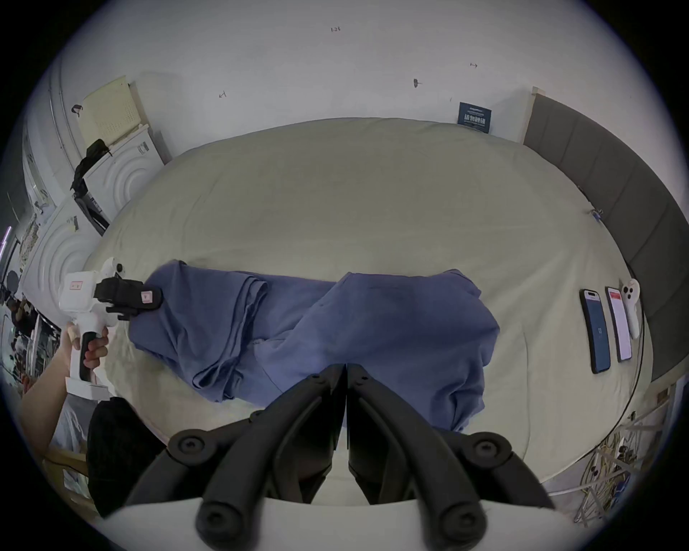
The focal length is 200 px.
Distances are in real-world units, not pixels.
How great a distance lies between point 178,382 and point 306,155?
559 mm

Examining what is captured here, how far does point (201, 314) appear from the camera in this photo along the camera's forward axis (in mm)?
205

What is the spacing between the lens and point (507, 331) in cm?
18.9

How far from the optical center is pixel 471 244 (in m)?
0.262

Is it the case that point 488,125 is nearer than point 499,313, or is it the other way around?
point 499,313

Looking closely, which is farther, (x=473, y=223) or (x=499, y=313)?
(x=473, y=223)

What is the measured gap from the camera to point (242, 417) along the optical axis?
0.539ft

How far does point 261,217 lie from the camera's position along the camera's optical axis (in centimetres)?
33.3

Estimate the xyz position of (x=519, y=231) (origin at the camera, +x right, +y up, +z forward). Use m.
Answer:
(0.310, 0.078, 0.269)

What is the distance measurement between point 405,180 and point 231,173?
0.468 metres

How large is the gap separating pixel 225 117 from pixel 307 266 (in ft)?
3.926

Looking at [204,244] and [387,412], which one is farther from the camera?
[204,244]

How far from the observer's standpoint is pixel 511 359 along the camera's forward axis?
0.170 metres

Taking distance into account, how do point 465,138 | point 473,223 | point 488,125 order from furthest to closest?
point 488,125
point 465,138
point 473,223

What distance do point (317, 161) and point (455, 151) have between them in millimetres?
393

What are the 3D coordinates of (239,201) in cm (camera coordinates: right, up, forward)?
(-22.0, 15.8, 37.5)

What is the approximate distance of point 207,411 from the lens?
16.5cm

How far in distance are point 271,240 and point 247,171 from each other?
32.0cm

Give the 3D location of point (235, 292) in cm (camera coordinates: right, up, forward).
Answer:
(-12.7, -2.0, 21.7)

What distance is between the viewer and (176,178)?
1.938 feet

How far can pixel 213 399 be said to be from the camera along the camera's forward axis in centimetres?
16.1

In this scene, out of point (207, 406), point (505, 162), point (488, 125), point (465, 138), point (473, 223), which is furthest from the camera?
point (488, 125)

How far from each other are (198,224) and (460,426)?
53.5 centimetres
